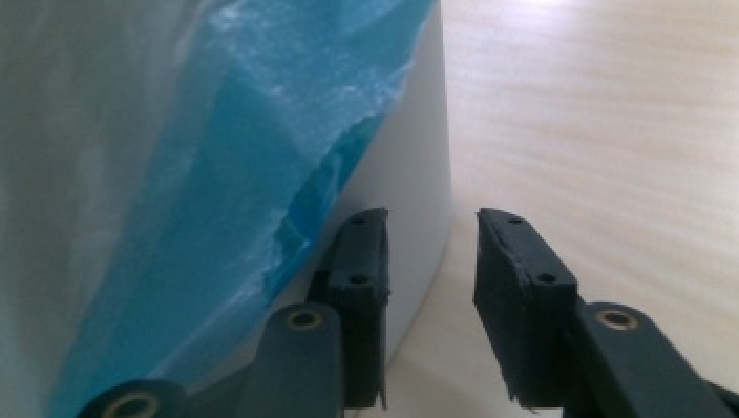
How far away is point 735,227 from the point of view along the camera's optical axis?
168 mm

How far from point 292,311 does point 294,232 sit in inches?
0.75

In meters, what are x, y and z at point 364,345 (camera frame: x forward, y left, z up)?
(0.078, 0.001, -0.023)

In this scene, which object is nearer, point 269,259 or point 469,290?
point 269,259

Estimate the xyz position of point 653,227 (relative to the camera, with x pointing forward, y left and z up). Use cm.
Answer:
(17.6, -11.4, -0.8)

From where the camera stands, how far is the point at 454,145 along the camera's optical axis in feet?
0.753

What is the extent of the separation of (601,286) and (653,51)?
16.5 centimetres

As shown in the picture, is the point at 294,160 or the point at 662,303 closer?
the point at 294,160

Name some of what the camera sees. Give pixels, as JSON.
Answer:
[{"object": "film", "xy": [208, 177]}]

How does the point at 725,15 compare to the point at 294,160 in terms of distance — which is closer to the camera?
the point at 294,160

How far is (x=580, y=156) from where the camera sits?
0.208m

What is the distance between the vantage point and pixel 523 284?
77 millimetres

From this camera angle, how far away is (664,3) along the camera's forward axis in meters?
0.284

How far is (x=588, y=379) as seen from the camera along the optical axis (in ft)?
0.209

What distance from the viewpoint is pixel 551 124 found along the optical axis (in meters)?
0.227

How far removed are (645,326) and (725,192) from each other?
155 millimetres

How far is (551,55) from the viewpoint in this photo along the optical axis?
26.7 cm

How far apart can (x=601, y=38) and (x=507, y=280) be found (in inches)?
9.74
